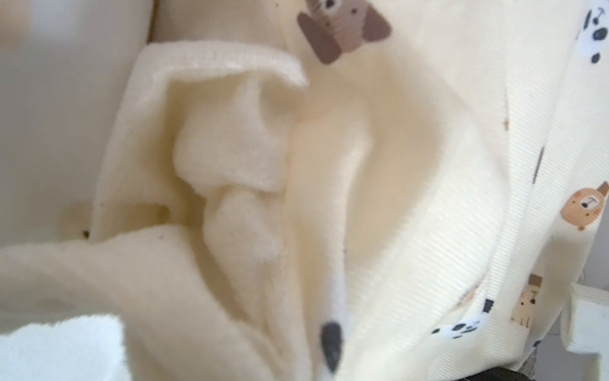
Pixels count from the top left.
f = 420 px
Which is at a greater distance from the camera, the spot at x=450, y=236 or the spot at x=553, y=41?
spot at x=553, y=41

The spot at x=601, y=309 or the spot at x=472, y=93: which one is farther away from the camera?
spot at x=601, y=309

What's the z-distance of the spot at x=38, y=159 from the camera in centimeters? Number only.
10.2

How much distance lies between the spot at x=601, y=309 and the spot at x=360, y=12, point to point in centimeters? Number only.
22.5

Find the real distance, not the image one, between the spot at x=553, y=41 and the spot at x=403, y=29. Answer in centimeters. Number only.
10.6

